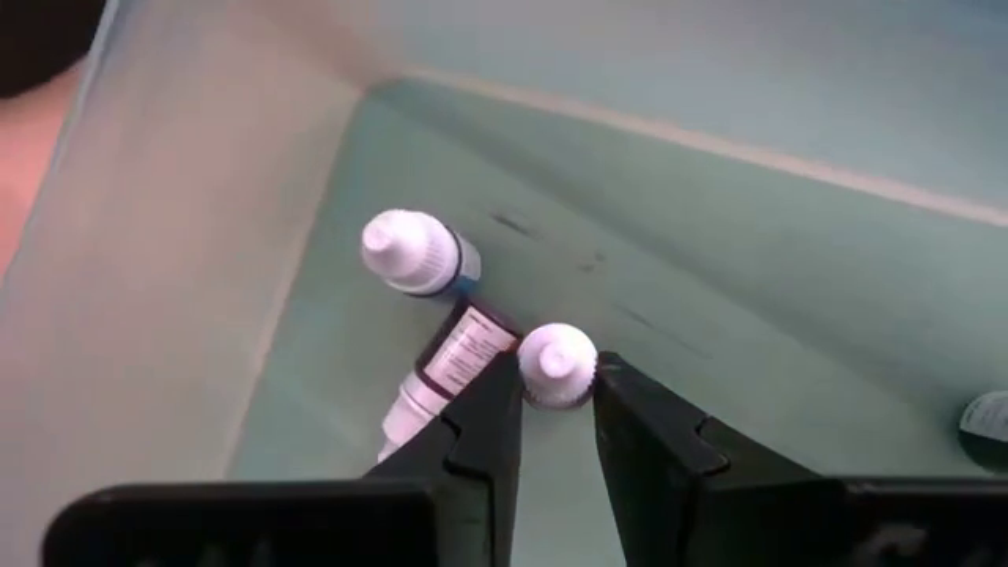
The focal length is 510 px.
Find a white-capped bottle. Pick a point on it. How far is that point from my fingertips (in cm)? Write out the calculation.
Where the fingertips would meet: at (557, 372), depth ~ 10.9 cm
White-capped bottle: at (555, 363), depth ~ 9.5 cm
Forward = object depth - fingertip depth = 9.5 - 10.9 = -1.4 cm
Right of the fingertips ~ -0.2 cm
Down from the fingertips ~ -0.4 cm
Straight-line distance = sqrt(forward**2 + right**2 + down**2) = sqrt((-1.4)**2 + (-0.2)**2 + (-0.4)**2) = 1.5 cm
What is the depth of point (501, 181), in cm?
14.3
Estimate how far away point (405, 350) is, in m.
0.143
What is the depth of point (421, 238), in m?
0.101
